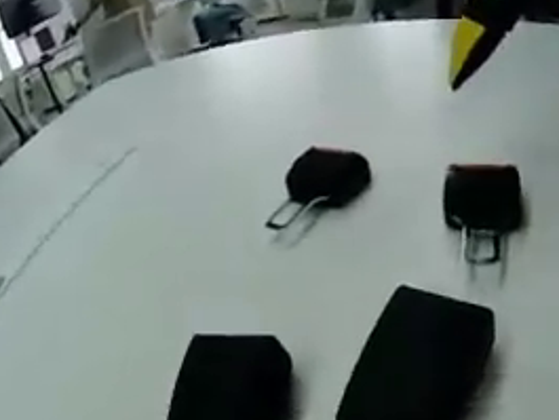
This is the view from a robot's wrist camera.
how far is it point (283,256) to point (553,277)
(Unit: cm) Roughly is fine. Tell me briefly.
=> Roughly 17 centimeters in a straight line.
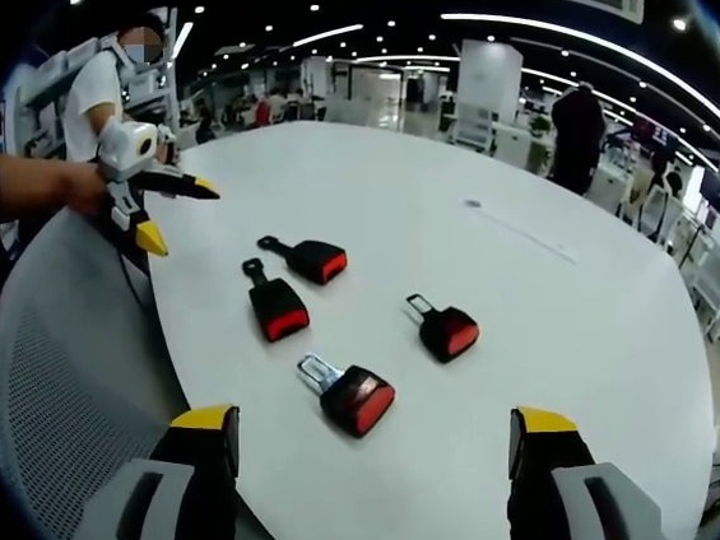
how far is it point (335,270) to point (446,490)
(Unit: cm) Roughly is fine. Tell me briefly.
=> Roughly 28 centimeters in a straight line.
